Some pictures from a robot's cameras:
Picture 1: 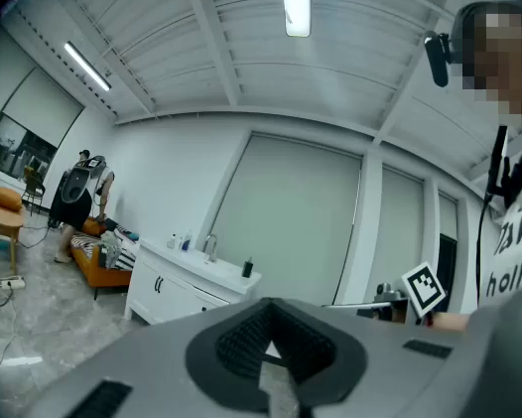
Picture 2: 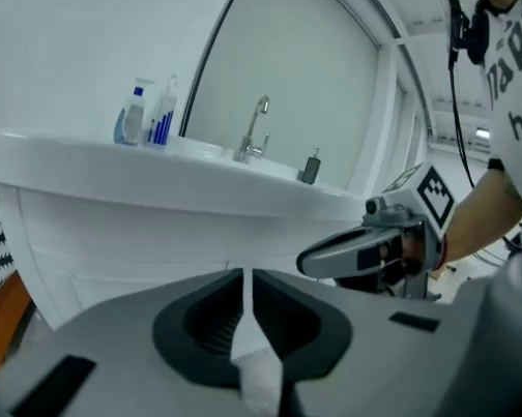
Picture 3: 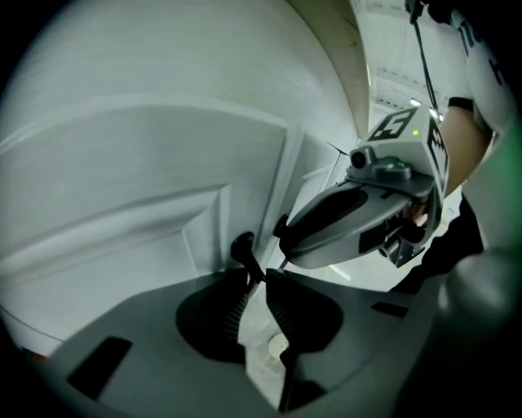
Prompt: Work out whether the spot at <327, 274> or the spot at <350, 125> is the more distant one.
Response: The spot at <327, 274>.

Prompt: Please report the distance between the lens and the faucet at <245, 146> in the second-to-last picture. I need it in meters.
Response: Approximately 0.57 metres.

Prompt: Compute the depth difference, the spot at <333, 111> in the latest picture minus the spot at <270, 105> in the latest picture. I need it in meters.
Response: Approximately 0.06 metres.

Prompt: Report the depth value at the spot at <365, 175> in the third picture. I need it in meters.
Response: Approximately 0.11 metres.

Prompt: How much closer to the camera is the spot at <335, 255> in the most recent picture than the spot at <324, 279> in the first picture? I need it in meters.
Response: 1.29 metres.

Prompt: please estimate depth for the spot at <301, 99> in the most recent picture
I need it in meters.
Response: Approximately 0.09 metres.

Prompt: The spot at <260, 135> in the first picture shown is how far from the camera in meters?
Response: Approximately 2.08 metres.

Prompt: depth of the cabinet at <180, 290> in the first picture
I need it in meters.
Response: Approximately 0.92 metres.

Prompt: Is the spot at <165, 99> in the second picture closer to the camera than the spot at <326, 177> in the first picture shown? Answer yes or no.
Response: Yes.

